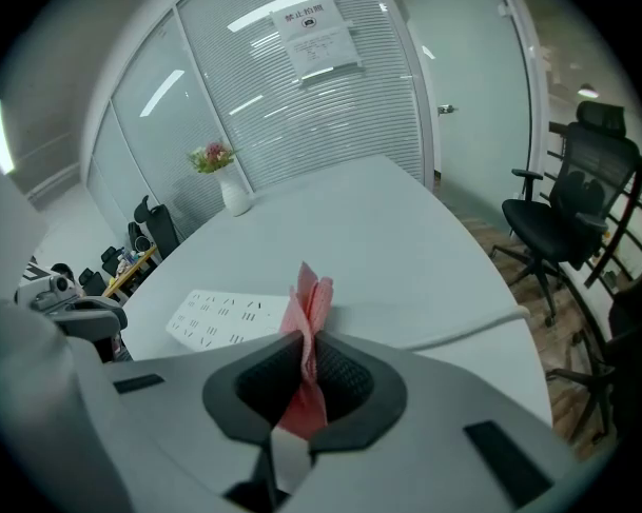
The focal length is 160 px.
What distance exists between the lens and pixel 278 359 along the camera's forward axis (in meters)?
0.07

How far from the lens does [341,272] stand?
204 mm

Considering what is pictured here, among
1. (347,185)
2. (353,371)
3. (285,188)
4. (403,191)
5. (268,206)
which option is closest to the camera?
(353,371)

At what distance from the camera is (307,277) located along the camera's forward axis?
0.11 meters

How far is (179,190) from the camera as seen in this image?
3.484ft

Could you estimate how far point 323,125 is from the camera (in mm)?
726

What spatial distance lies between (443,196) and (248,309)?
2.27 metres

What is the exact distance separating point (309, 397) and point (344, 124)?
103.2 centimetres

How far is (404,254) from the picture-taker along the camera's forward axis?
0.20 meters

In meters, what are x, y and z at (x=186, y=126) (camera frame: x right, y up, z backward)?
(-0.960, 0.944, -0.718)

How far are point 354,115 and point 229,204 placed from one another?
78.5 cm

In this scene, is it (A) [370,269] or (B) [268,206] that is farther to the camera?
(B) [268,206]

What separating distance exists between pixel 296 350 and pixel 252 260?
234 millimetres

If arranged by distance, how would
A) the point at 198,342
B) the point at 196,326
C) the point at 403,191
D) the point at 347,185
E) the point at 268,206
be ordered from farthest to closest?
the point at 268,206
the point at 347,185
the point at 403,191
the point at 196,326
the point at 198,342

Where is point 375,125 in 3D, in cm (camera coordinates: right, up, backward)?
(30.5, 70.1, -69.5)

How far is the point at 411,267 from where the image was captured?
0.18m

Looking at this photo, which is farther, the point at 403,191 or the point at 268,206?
the point at 268,206

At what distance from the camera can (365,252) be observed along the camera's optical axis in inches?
8.65

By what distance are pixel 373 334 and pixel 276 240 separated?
0.838 feet

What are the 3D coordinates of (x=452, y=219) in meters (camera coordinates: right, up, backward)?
(0.213, 0.058, -0.215)

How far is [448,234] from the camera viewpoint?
0.642 ft

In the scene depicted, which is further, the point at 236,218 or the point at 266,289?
the point at 236,218

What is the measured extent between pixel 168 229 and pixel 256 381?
1.52 meters
